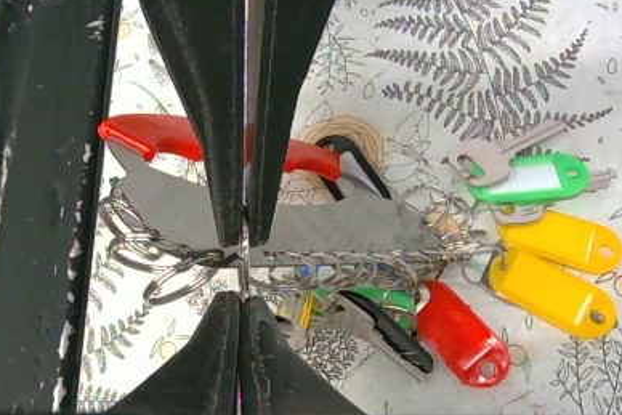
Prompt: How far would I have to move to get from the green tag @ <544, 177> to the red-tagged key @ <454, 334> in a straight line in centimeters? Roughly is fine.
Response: 8

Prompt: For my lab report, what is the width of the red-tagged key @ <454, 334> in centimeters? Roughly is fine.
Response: 2

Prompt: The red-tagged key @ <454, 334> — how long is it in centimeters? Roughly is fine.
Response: 4

